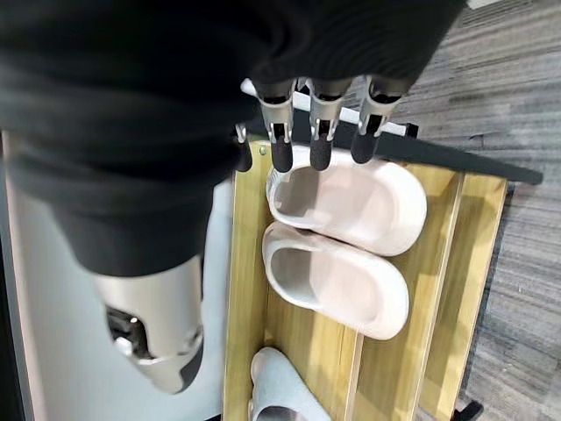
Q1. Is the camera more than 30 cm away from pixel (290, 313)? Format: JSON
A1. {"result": true}

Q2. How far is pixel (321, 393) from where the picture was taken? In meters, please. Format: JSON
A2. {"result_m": 0.378}

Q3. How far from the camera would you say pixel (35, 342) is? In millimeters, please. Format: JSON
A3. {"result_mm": 320}

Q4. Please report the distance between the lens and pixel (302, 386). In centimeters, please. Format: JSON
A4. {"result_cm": 39.7}

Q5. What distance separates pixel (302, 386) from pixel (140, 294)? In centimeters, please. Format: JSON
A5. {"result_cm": 41.3}

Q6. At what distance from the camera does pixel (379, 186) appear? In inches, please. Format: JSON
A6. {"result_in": 10.1}

